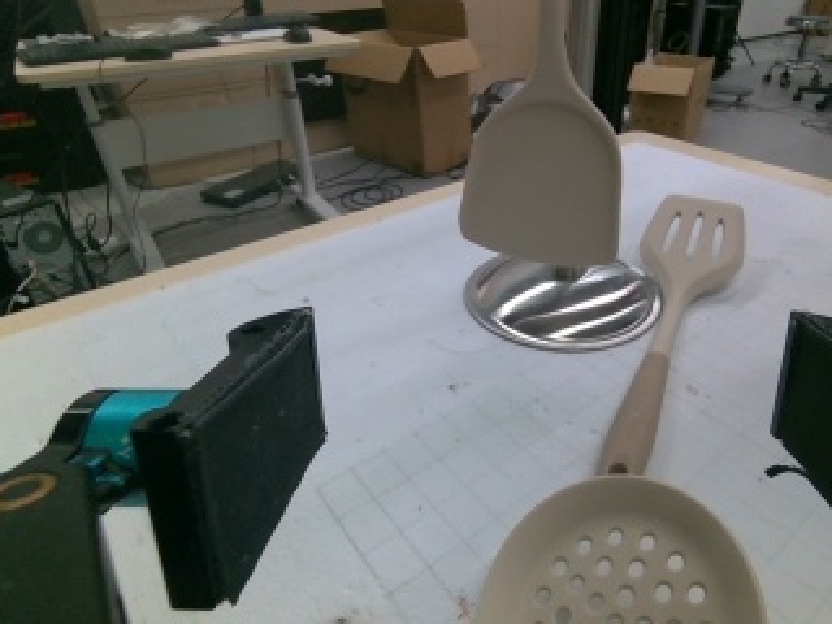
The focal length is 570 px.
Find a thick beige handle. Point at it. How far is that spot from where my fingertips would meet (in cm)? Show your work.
Where the fingertips would meet: at (540, 348), depth: about 11.4 cm
Thick beige handle: at (630, 438), depth: about 28.8 cm
Ahead = object depth - fingertip depth = 28.8 - 11.4 = 17.4 cm
Right of the fingertips: about 6.1 cm
Down from the fingertips: about 5.7 cm
Distance = sqrt(ahead^2 + right^2 + down^2) = sqrt(17.4^2 + 6.1^2 + 5.7^2) = 19.3 cm
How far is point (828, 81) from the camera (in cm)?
364.1
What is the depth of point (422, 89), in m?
2.220
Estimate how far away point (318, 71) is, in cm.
245.6
